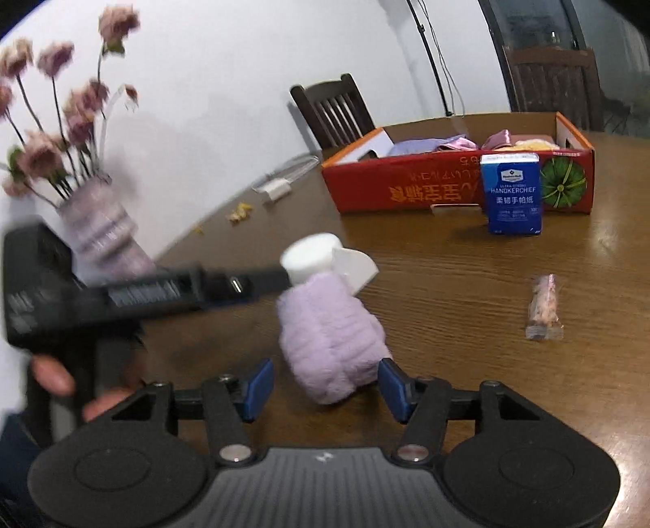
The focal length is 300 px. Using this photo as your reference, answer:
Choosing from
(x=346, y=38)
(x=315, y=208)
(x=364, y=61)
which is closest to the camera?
(x=315, y=208)

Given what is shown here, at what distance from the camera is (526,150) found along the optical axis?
204 millimetres

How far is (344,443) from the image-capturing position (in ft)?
0.52

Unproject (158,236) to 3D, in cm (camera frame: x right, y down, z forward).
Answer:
(-40.2, -13.7, 63.8)

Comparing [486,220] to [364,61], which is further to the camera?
[364,61]

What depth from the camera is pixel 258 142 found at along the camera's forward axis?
2.666ft

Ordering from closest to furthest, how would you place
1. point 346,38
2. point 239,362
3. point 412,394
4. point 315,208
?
point 412,394
point 239,362
point 315,208
point 346,38

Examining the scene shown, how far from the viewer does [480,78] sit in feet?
4.28

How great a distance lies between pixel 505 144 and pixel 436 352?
0.29m

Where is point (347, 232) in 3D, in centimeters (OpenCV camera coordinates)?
(2.6, -7.4, 35.4)

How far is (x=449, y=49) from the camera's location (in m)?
1.26

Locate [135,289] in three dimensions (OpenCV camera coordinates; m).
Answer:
(-0.098, -0.002, 0.133)

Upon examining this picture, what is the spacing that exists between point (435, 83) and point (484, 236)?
1881 mm

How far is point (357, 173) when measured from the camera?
34.0 centimetres

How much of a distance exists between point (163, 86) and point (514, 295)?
2.748 feet

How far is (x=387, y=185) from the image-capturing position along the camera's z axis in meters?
0.33

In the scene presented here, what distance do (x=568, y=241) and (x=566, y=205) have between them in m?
0.06

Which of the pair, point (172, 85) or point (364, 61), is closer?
point (172, 85)

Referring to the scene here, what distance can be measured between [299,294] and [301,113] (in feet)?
3.19

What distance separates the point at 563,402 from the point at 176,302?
0.21m

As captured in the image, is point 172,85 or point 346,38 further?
point 346,38

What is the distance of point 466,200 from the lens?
29.1cm

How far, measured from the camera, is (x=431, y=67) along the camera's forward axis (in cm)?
142.9
